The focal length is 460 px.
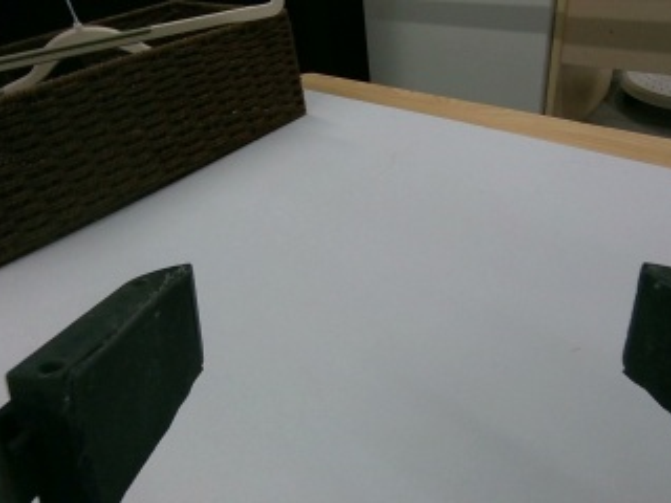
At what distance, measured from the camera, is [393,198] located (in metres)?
0.390

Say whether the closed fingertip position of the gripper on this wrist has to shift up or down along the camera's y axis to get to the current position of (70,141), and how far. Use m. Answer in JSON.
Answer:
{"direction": "up", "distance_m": 0.100}

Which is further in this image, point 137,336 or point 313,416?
point 313,416

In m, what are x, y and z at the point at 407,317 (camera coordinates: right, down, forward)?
(0.046, 0.041, 0.282)

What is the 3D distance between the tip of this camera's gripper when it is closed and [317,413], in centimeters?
15.5

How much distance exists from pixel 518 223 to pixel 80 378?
323mm

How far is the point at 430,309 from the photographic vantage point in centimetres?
28.4

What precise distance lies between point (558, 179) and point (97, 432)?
0.385 metres

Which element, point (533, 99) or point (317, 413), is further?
point (533, 99)

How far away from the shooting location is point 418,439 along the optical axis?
8.65 inches

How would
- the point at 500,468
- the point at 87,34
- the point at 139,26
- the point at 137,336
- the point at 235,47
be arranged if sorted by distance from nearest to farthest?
the point at 137,336
the point at 500,468
the point at 235,47
the point at 87,34
the point at 139,26

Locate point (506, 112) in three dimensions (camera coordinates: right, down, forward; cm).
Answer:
(20.4, -16.6, 52.7)

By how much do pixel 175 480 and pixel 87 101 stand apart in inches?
12.76

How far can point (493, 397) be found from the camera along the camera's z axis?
0.752 ft

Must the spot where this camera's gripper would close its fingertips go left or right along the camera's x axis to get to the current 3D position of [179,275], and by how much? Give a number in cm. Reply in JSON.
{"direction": "left", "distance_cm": 4.7}

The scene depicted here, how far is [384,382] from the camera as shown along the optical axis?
249 millimetres

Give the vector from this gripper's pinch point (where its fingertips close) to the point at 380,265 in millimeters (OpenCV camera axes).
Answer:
(15, 3, 214)

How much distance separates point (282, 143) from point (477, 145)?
0.212m

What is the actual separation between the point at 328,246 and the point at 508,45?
1.326 m

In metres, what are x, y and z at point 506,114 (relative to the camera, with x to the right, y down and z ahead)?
(0.202, -0.162, 0.523)

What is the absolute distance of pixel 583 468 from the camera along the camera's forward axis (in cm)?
19.3

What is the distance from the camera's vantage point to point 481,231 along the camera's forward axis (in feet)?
1.098

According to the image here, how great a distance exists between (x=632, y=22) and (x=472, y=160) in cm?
114.5

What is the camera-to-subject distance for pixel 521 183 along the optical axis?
37.4 cm

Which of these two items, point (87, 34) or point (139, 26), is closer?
point (87, 34)

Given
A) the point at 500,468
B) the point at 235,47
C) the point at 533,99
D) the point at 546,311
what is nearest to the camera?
the point at 500,468

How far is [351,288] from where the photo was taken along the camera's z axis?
12.27 inches
